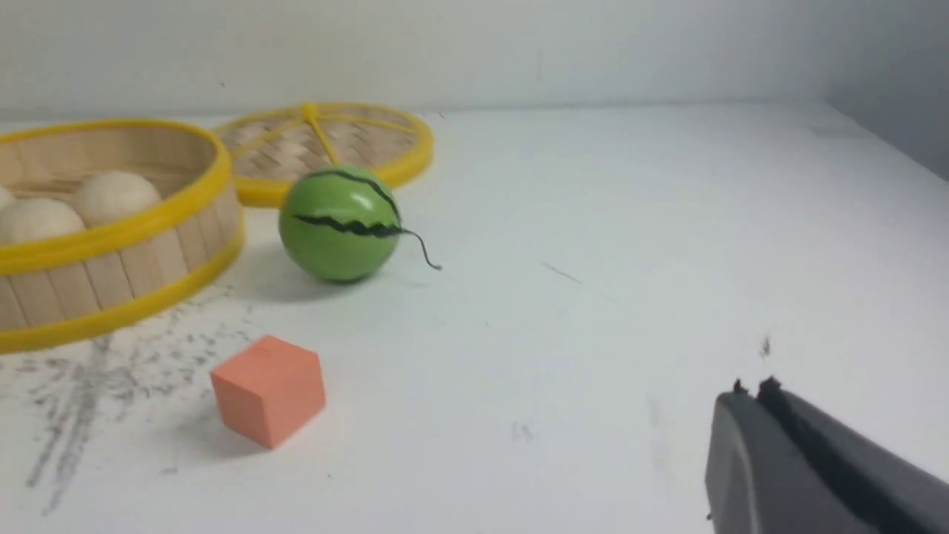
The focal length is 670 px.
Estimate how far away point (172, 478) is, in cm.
30.4
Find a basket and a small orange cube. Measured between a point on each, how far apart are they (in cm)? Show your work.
Basket: at (87, 280), depth ≈ 37.9 cm
Small orange cube: at (268, 380), depth ≈ 30.9 cm
Offset in the image plane ≈ 13.3 cm
Depth offset = 37.9 - 30.9 = 7.0 cm
Straight-line distance = √(offset in the image plane² + depth offset²) = √(13.3² + 7.0²) = 15.0 cm
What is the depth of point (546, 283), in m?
0.438
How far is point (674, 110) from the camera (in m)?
0.728
